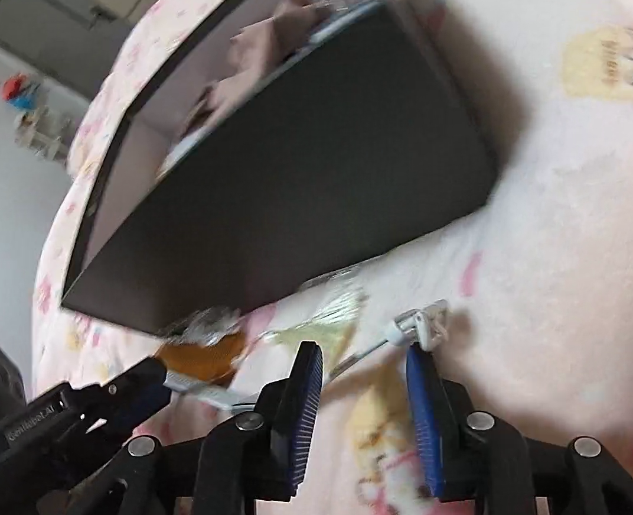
How far from the camera would you say the point at [164, 159] is? Reply in plain English. The camera is 36.5 cm from the point at [164, 159].
Which is nearer to the camera, would you say: the point at [98, 218] or the point at [195, 90]? Reply in plain English. The point at [98, 218], it seems.
Pick the farther one: the point at [210, 83] or the point at [242, 321]. Reply in plain English. That's the point at [210, 83].
